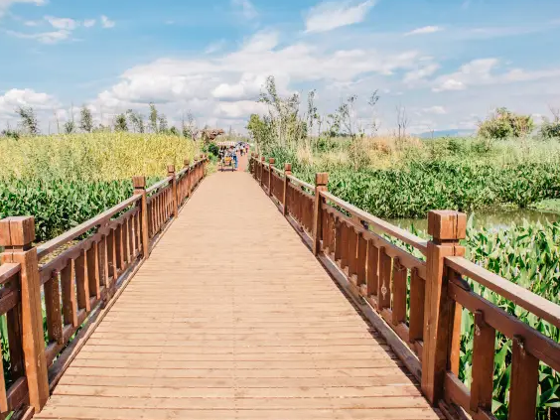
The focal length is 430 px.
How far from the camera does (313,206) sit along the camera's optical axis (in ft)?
21.5

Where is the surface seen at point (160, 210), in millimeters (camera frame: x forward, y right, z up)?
(7521, -2178, 1)

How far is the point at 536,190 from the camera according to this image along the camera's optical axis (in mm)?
16613

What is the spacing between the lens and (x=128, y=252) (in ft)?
17.0

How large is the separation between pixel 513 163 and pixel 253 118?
1699 inches

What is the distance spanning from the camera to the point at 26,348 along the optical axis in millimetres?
2444

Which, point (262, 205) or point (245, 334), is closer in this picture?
point (245, 334)

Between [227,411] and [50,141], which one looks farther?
[50,141]

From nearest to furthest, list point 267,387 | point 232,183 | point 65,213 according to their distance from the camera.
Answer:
1. point 267,387
2. point 65,213
3. point 232,183

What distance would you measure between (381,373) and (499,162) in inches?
822

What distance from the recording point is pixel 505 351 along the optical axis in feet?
9.58

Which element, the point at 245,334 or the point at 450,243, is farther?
the point at 245,334

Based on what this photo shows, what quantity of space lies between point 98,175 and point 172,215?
5.86m

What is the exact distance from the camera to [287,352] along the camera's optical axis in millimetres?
3530

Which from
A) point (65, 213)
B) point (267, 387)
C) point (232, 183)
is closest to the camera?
point (267, 387)

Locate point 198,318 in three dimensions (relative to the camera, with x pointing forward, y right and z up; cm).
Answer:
(414, -81, -105)

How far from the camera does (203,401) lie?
2789mm

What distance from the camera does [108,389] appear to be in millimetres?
2847

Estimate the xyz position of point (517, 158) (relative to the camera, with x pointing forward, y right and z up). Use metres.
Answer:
(22.12, 11.19, 2.54)

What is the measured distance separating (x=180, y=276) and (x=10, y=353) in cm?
301

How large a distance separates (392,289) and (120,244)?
2940 millimetres

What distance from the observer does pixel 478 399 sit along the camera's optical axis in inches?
99.5

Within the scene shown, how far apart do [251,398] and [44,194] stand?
9122mm
